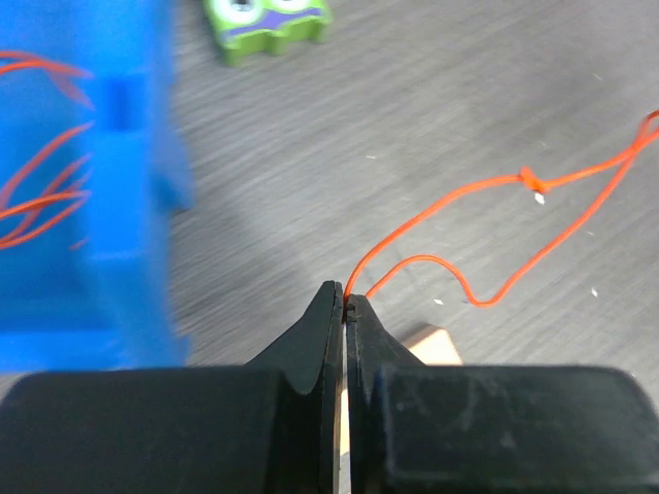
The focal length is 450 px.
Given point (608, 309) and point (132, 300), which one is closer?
point (132, 300)

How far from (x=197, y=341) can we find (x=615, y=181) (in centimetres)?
23.9

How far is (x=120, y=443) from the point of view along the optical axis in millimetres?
32

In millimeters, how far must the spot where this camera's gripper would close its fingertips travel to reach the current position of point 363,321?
41

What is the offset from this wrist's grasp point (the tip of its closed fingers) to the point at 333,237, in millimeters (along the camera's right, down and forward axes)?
(-3, -23, 60)

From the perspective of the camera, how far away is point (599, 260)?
0.786 feet

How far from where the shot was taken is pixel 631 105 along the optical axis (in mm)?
248

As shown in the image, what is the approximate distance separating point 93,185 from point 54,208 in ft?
0.38

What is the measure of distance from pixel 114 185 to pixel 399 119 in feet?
0.53

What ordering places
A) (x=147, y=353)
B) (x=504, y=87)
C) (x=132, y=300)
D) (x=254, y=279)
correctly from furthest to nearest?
1. (x=504, y=87)
2. (x=254, y=279)
3. (x=147, y=353)
4. (x=132, y=300)

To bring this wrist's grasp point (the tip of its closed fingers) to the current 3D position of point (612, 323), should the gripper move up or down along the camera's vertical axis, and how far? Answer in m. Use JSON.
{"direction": "down", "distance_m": 0.024}

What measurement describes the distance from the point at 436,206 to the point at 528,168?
0.194 ft

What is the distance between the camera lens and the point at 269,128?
20.5 centimetres

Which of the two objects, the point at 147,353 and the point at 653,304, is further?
the point at 653,304

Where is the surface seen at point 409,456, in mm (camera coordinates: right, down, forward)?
(6, 15, 30)

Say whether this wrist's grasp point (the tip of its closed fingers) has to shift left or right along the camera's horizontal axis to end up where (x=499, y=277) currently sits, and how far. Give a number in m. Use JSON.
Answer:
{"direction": "right", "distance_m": 0.083}

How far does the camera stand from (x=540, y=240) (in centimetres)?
23.2

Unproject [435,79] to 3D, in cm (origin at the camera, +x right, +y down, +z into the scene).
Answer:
(5.4, -8.5, 22.3)

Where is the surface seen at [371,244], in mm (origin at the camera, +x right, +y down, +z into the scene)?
(20, -1, 213)

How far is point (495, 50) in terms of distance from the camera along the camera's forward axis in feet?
0.76

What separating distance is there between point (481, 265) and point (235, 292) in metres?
0.12

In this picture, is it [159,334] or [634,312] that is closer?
[159,334]

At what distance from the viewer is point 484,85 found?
0.751 ft

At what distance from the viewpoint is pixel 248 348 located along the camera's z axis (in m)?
0.20

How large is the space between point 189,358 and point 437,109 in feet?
0.55

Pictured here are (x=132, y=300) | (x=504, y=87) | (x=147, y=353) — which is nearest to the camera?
(x=132, y=300)

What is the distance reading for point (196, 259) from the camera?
7.74 inches
